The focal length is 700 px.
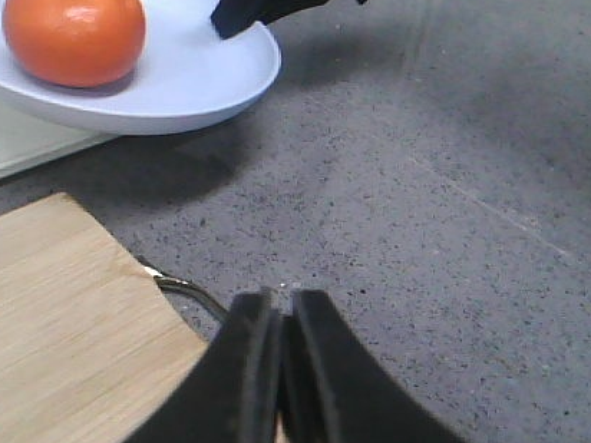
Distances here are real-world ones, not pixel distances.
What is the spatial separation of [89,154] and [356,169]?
17.2cm

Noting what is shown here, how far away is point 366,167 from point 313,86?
0.10 meters

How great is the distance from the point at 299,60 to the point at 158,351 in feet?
1.06

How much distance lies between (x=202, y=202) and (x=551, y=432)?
0.720 ft

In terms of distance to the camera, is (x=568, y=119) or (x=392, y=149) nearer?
(x=392, y=149)

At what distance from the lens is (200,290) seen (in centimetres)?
35.9

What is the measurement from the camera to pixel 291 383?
0.11 m

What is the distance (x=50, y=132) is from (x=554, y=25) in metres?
0.50

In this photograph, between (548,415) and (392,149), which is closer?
(548,415)

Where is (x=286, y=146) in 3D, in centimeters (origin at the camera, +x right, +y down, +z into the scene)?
(-0.6, -5.1, 47.5)

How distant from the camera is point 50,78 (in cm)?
37.3

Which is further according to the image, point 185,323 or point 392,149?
point 392,149

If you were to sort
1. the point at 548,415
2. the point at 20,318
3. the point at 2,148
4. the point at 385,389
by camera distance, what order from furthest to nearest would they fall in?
the point at 2,148
the point at 548,415
the point at 20,318
the point at 385,389

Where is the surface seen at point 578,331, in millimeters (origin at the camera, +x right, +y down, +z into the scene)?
(150, 58, 384)

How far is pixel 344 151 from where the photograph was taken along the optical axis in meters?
0.48

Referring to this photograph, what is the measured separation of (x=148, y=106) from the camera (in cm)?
40.0

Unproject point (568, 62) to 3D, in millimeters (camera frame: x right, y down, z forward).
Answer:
(246, -144, 634)

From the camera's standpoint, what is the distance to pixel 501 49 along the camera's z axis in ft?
2.09

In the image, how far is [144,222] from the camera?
1.307 feet

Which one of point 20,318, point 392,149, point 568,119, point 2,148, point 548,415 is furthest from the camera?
point 568,119

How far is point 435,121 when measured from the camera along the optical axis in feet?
1.73

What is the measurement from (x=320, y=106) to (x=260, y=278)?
186 millimetres

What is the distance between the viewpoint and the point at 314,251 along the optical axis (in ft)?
1.31
